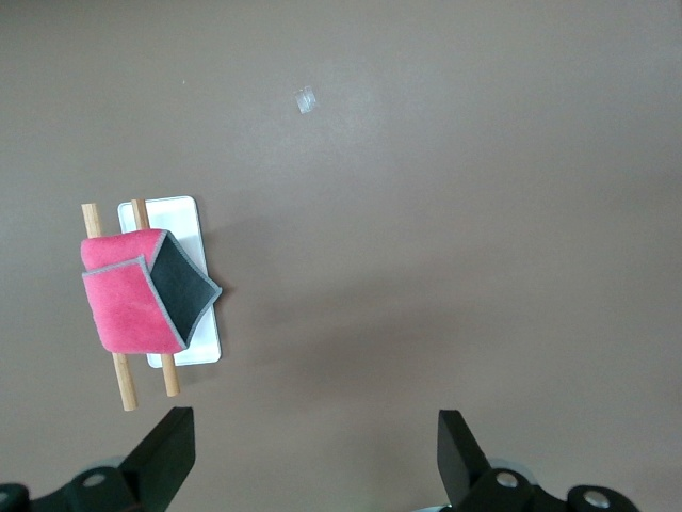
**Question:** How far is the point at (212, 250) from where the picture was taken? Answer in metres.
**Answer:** 0.58 m

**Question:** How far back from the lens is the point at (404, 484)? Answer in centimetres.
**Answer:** 64 cm

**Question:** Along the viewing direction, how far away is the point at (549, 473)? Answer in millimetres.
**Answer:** 633 mm

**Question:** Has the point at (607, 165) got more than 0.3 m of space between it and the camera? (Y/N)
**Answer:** Y

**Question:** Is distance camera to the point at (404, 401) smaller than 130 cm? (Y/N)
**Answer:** Y

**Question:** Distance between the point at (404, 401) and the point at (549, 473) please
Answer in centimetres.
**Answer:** 26 cm

